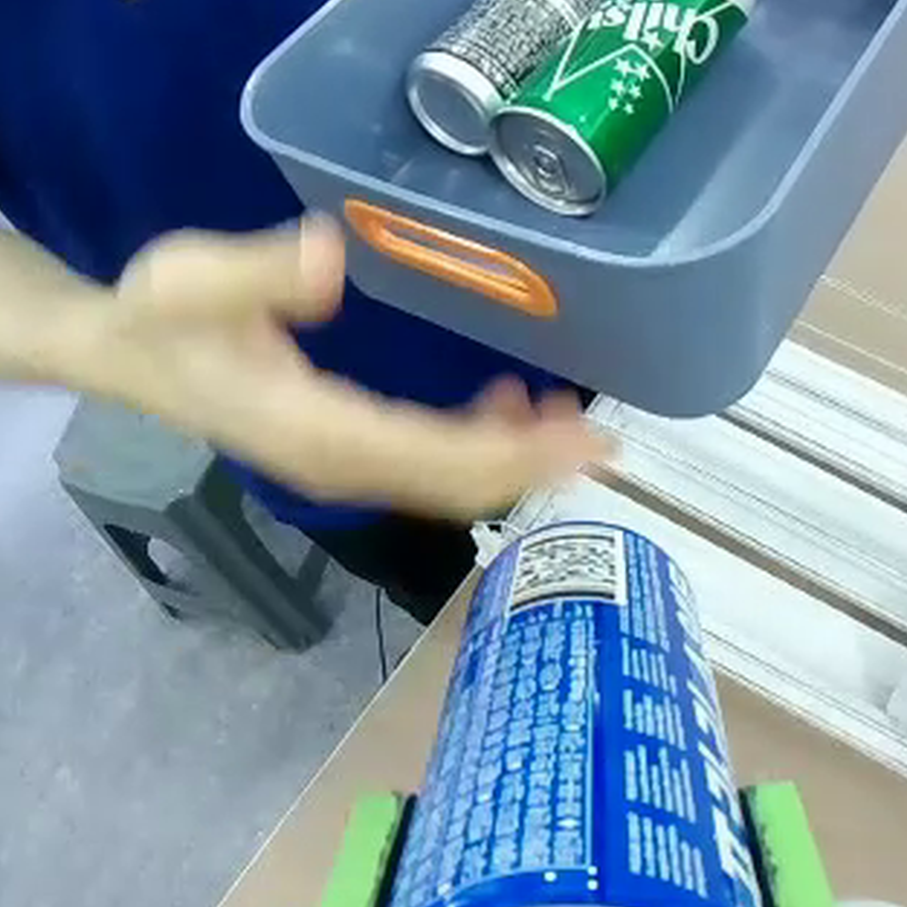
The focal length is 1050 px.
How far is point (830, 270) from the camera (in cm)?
69.1
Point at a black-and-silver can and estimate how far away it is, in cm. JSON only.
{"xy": [520, 30], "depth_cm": 38.4}
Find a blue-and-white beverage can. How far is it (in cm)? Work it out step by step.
Location: (572, 786)
Endpoints: (395, 849), (751, 849)
Apparent size = 751 − 395 = 356 px
True size ≈ 4.5 cm
Distance from the camera = focal length × true size / apparent size = 1050 × 4.5 / 356 = 13.3 cm
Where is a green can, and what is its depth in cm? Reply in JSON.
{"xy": [621, 68], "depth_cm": 37.8}
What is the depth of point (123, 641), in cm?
164.4
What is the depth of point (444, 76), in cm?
37.6
